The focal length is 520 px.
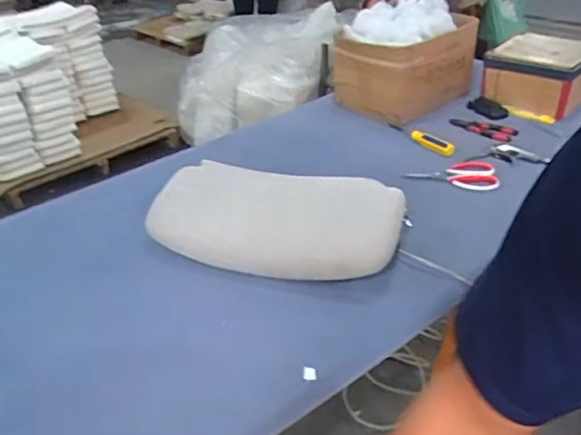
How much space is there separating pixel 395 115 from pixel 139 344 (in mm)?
831

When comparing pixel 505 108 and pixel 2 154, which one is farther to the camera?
pixel 2 154

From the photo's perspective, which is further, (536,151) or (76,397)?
(536,151)

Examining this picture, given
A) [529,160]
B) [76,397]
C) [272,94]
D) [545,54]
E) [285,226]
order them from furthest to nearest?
[272,94] → [545,54] → [529,160] → [285,226] → [76,397]

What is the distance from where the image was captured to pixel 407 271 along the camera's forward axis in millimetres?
825

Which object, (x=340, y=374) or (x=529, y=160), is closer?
(x=340, y=374)

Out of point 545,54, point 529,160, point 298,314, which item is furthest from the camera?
point 545,54

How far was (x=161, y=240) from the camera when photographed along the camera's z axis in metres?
0.928

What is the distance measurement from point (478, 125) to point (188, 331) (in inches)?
33.99

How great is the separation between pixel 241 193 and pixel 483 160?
1.732 feet

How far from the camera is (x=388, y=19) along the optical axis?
1.268m

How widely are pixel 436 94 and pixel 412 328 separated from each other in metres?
0.730

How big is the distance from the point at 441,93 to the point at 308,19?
1365 millimetres

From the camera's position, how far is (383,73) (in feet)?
3.961

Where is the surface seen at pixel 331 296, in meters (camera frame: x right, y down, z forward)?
(0.063, 0.122, 0.798)

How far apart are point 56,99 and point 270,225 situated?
84.37 inches

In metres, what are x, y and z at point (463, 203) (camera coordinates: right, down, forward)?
(0.330, -0.027, 0.996)

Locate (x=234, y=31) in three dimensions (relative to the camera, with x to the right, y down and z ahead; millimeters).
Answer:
(-291, -967, 2666)

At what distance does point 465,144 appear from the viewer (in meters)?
1.151

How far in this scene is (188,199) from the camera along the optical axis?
916 millimetres

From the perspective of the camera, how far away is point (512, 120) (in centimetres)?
122.9

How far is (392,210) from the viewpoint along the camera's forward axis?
876 mm

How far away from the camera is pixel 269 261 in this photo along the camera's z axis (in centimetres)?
87.7
